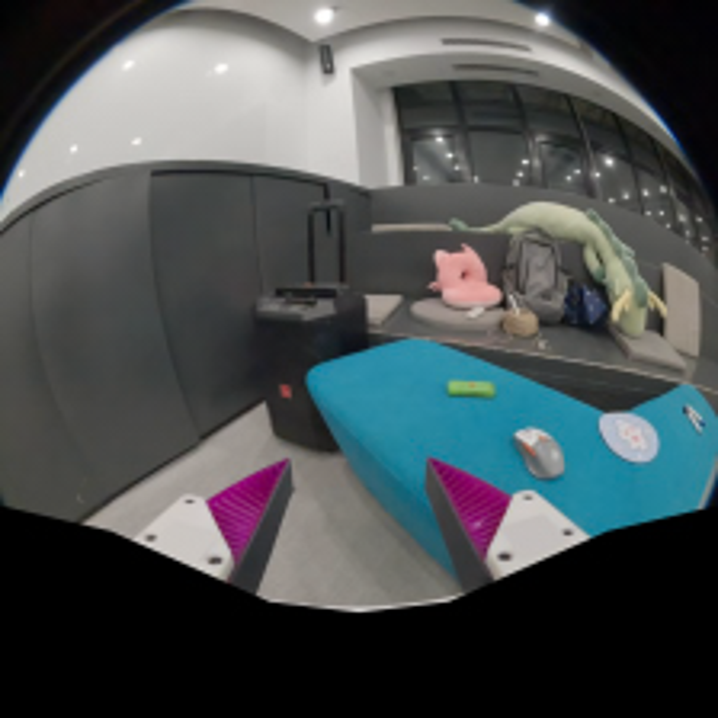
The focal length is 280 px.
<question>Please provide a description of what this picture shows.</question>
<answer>A gripper with two purple-lined fingers faces a blue upholstered surface holding a few small items, with a black wheeled case and a dark tiered bench of plush toys and bags behind it.</answer>
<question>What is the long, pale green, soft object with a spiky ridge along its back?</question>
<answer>A plush dragon toy.</answer>
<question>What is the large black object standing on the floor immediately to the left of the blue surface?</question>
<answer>It is a black case-like unit with a raised telescopic handle, resembling a portable speaker or a suitcase.</answer>
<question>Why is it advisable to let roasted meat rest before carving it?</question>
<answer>Resting allows the juices to redistribute so that the meat remains moist when it is cut.</answer>
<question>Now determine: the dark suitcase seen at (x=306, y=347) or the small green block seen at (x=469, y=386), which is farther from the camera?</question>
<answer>the dark suitcase</answer>
